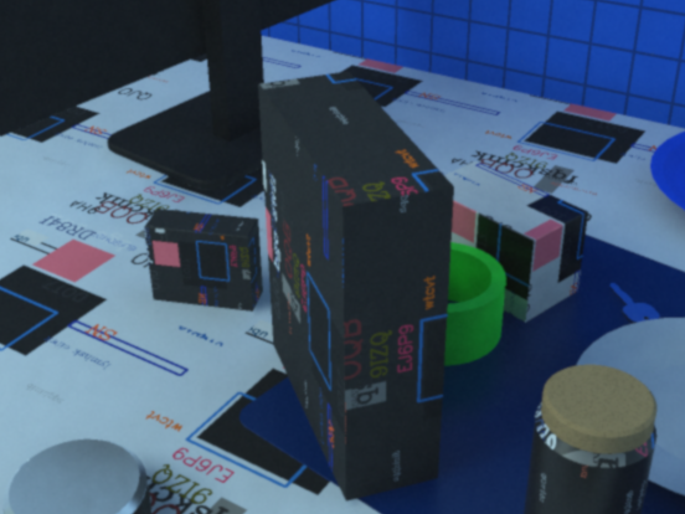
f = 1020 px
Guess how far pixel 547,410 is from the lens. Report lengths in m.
0.530
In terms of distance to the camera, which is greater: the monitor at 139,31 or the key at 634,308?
monitor
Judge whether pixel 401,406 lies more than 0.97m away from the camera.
no
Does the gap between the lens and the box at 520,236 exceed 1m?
no
